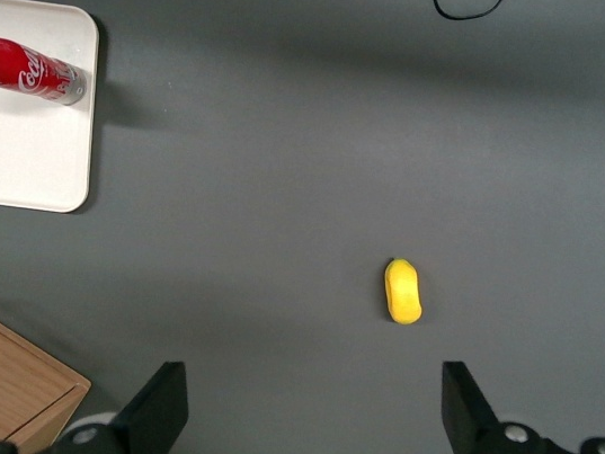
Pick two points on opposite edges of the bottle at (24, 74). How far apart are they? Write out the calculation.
True size ≈ 4.8 cm
Edge pixels: (19, 91), (32, 50)
Apparent size = sqrt((32 - 19)^2 + (91 - 50)^2) = 43 px
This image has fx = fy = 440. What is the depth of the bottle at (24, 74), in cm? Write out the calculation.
Distance = focal length * true size / apparent size = 440 * 4.8 / 43 = 49.1 cm
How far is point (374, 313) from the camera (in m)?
0.611
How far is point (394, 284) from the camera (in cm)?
56.1
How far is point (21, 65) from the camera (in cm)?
46.3
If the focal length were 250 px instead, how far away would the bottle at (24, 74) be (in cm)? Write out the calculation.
Distance = focal length * true size / apparent size = 250 * 4.8 / 43 = 27.9 cm
